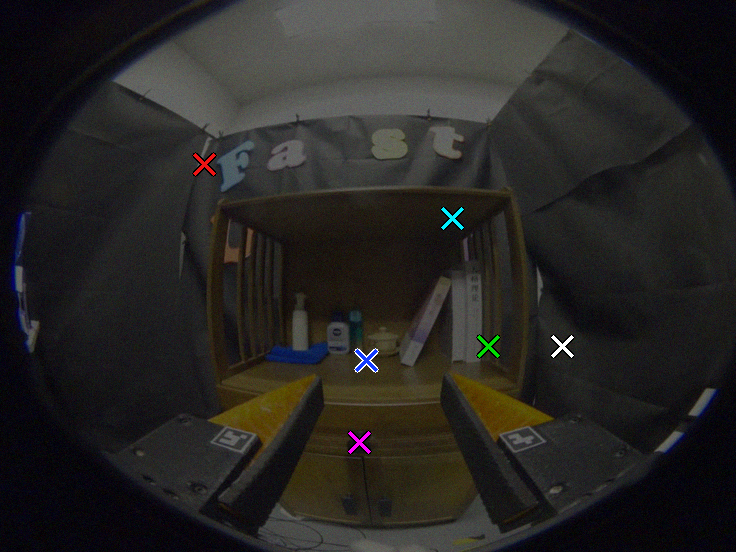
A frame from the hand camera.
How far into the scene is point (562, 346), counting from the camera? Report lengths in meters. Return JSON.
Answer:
{"value_m": 0.714}
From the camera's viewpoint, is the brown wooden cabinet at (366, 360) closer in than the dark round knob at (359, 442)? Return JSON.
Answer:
{"value": false}
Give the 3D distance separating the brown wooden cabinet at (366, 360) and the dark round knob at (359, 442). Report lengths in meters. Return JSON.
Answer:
{"value_m": 0.288}
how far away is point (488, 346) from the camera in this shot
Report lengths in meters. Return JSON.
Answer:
{"value_m": 0.478}
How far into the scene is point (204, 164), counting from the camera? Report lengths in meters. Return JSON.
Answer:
{"value_m": 1.171}
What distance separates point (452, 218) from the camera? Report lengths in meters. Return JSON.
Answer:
{"value_m": 0.519}
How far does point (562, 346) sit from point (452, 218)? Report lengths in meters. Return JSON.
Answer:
{"value_m": 0.774}
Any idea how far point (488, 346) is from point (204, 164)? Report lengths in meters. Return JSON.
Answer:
{"value_m": 1.825}
